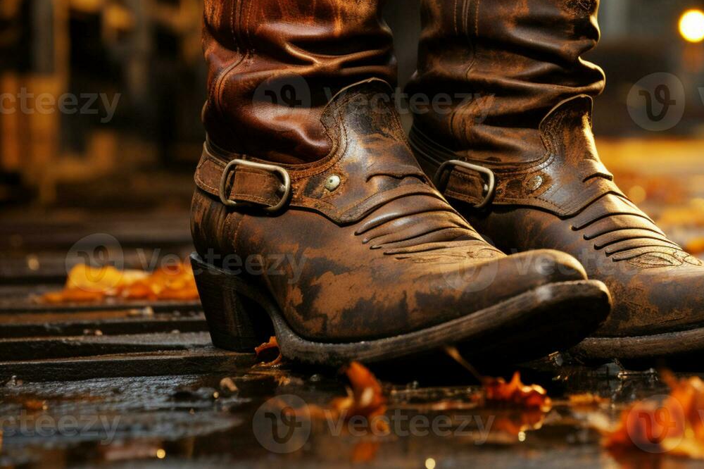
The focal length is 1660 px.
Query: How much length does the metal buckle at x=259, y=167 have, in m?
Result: 0.043
